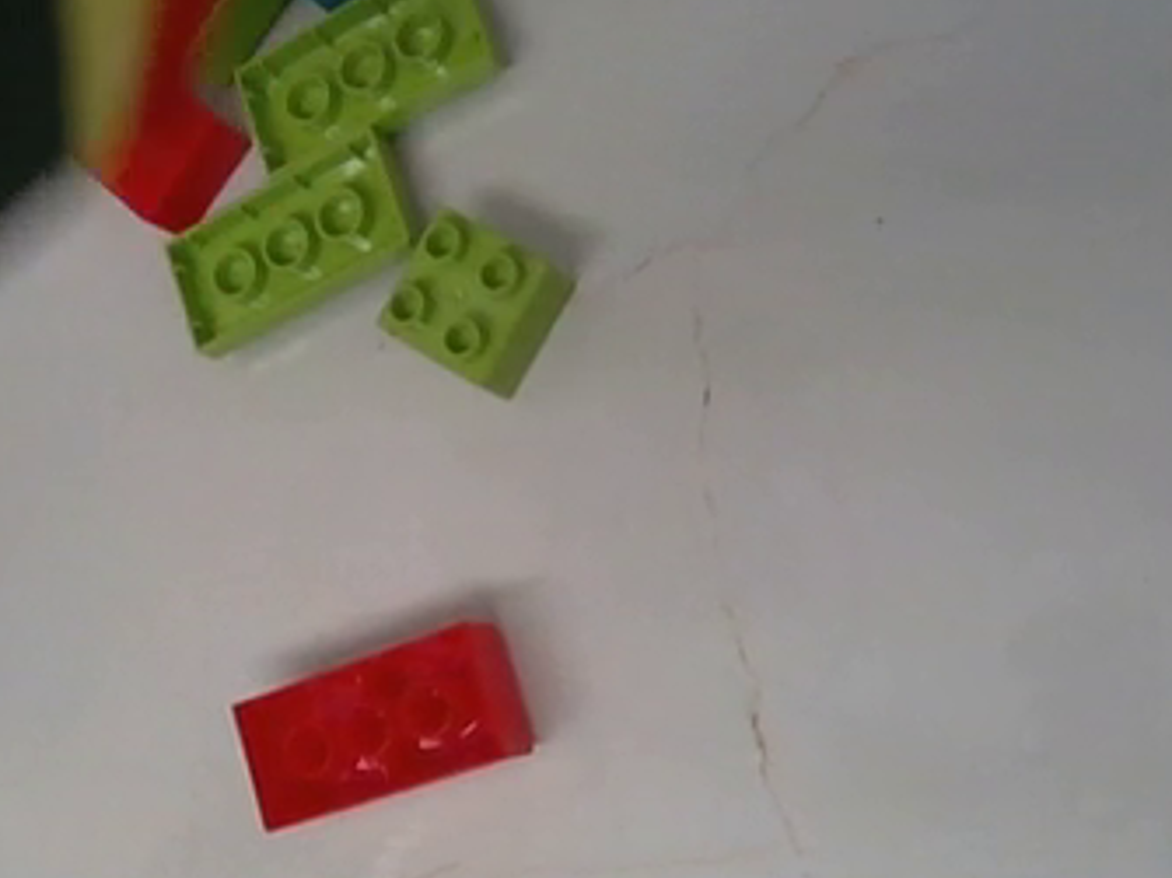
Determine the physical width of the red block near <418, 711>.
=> Approximately 31 millimetres.
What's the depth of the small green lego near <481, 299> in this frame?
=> Approximately 308 millimetres.
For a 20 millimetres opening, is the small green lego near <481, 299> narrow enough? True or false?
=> False.
